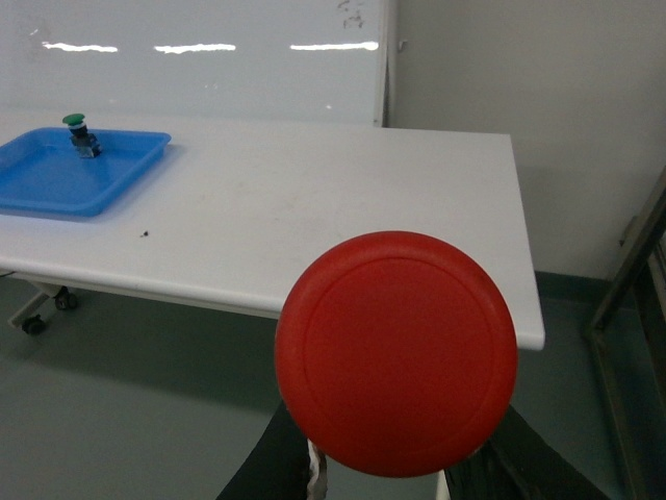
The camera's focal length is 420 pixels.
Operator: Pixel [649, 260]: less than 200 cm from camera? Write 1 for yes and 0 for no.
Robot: 1
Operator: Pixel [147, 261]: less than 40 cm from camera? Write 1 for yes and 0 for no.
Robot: 0
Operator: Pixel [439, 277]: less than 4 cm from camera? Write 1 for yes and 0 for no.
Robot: 0
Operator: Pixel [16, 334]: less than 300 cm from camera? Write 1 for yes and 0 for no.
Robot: 1
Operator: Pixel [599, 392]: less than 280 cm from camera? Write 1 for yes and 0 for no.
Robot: 1
